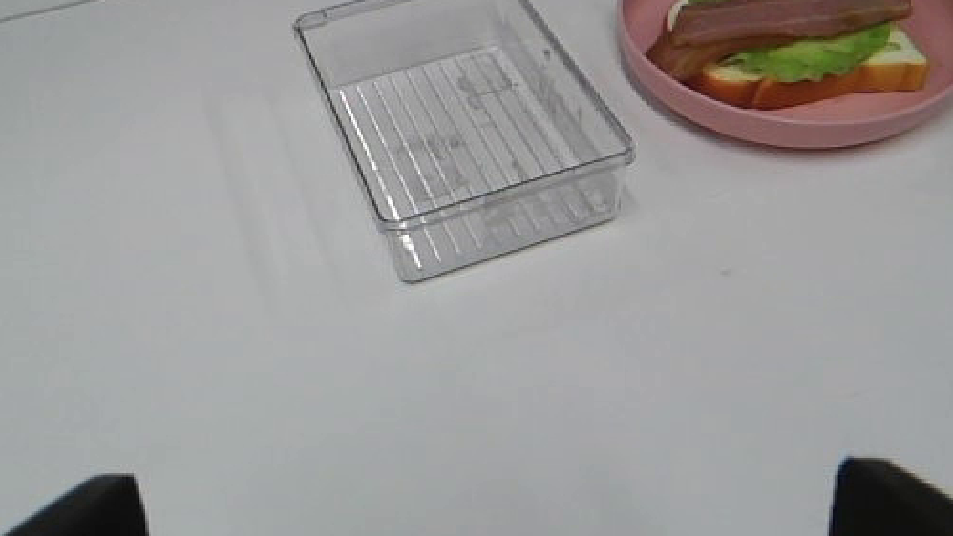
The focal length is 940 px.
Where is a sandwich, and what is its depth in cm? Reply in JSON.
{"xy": [785, 35], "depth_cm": 53.7}
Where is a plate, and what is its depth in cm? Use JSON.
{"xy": [948, 29], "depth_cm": 55.9}
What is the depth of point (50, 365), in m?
0.452
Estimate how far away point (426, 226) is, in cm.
44.6
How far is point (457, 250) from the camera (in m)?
0.472
